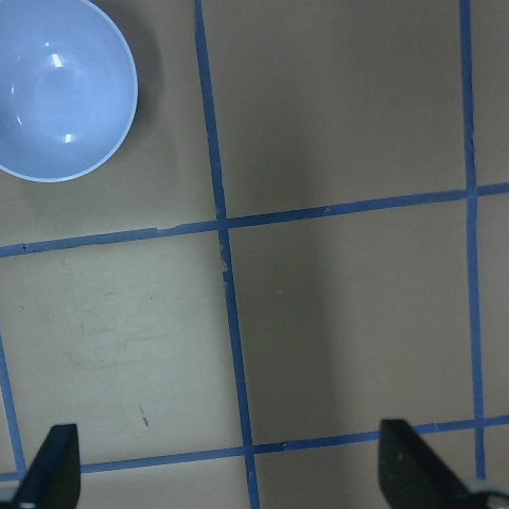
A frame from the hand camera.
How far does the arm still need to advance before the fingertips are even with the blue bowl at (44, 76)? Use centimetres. About 31.1 cm.
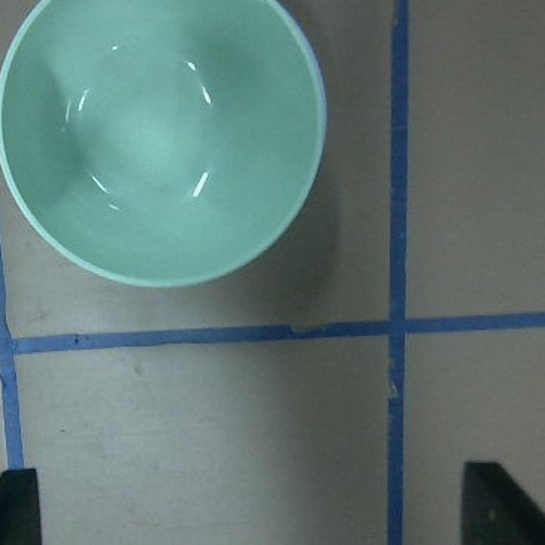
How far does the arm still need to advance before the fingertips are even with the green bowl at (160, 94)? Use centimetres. About 24.3 cm.
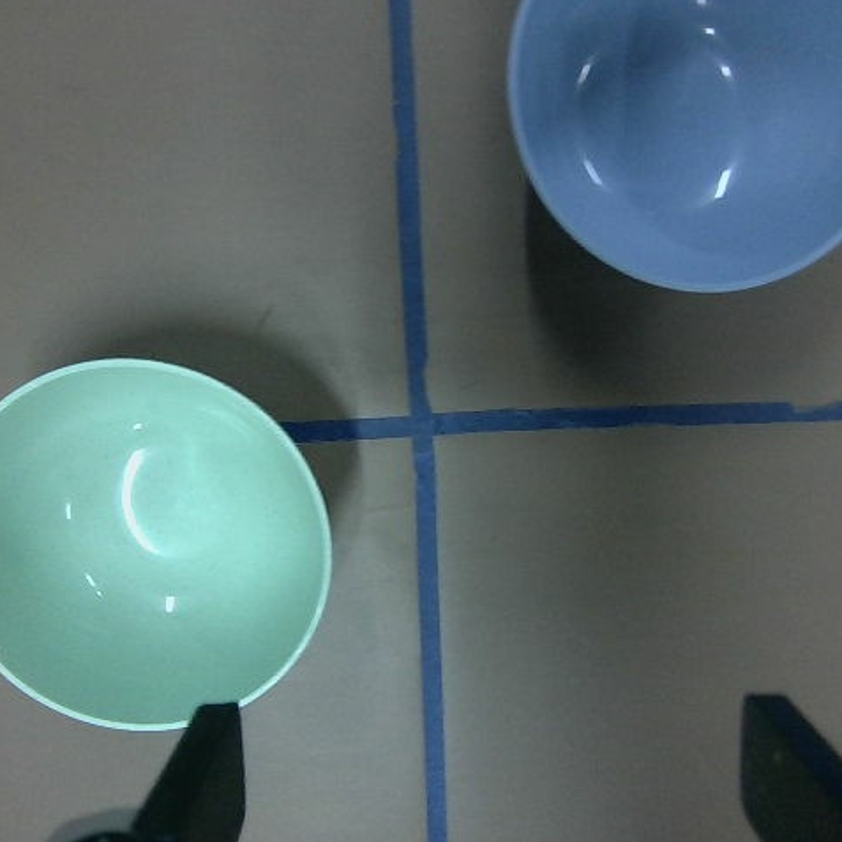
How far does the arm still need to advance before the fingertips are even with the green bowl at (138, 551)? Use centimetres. About 22.0 cm.
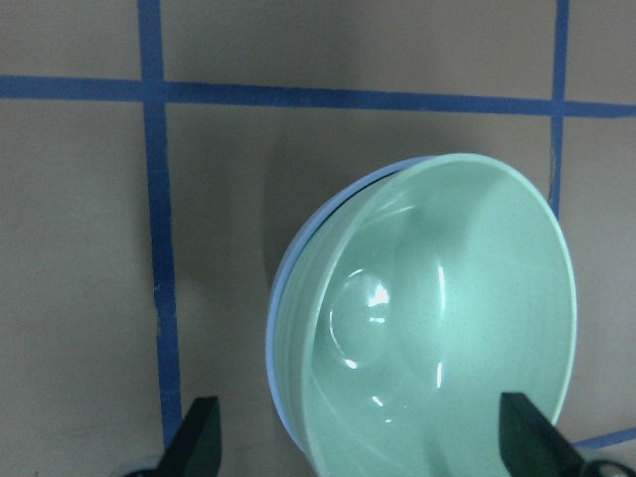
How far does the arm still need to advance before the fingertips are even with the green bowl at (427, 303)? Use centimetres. About 10.6 cm.
